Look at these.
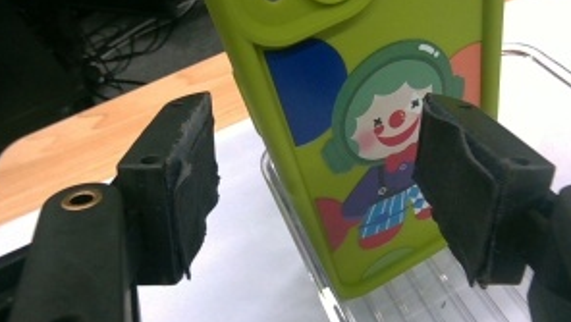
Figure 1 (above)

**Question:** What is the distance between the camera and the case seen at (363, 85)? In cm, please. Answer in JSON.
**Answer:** {"result_cm": 11.3}

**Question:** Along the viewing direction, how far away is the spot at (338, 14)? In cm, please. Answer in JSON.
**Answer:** {"result_cm": 9.7}

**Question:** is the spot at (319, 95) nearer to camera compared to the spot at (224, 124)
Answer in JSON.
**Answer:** {"result": true}

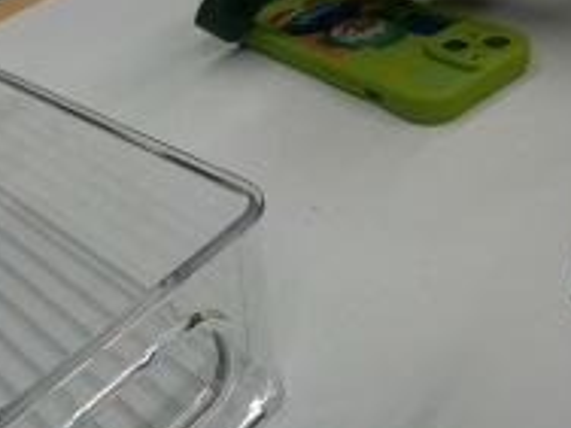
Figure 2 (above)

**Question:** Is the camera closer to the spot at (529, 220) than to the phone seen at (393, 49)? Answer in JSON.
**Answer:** {"result": true}

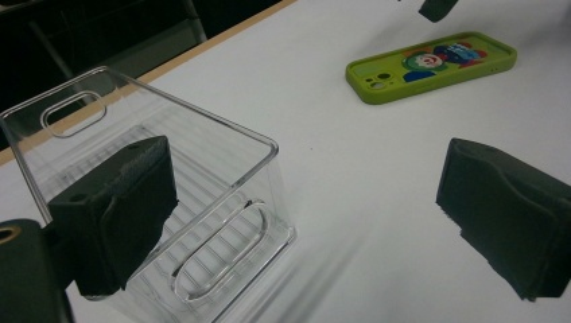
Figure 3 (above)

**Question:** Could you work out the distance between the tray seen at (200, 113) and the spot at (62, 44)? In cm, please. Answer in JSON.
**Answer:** {"result_cm": 165.7}

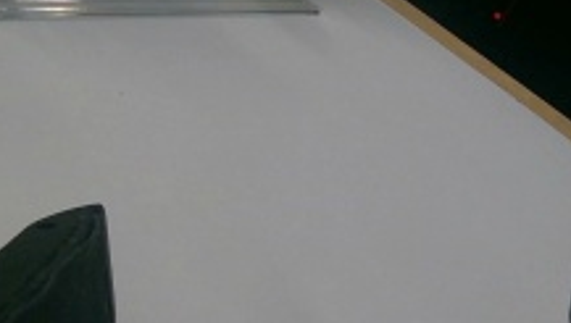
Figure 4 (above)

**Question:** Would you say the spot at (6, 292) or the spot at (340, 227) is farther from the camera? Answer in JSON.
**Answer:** {"result": "spot at (340, 227)"}

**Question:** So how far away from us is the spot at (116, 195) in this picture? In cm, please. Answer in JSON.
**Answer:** {"result_cm": 22.6}

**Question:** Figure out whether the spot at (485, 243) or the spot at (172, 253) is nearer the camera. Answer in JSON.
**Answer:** {"result": "spot at (172, 253)"}

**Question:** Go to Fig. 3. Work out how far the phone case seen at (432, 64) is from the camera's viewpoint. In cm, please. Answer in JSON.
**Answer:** {"result_cm": 29.5}

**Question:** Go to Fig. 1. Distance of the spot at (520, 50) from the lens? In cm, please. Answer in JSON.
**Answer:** {"result_cm": 24.0}

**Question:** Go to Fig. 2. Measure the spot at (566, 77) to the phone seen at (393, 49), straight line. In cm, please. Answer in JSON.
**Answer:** {"result_cm": 7.8}

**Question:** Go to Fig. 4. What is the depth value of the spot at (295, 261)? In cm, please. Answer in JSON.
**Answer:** {"result_cm": 23.2}

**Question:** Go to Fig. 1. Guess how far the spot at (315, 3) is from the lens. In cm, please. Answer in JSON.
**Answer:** {"result_cm": 9.4}

